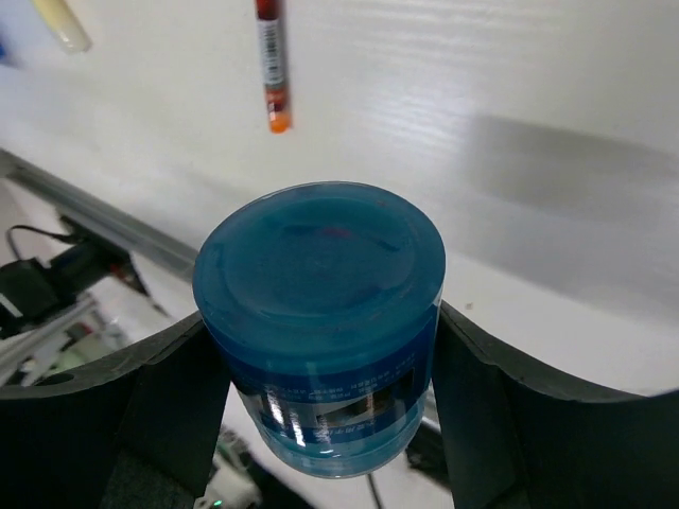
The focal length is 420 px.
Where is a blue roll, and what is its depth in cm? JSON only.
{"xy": [318, 286], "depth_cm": 10.1}
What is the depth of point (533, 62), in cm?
14.2
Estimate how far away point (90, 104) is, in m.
0.363
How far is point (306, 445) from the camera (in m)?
0.116
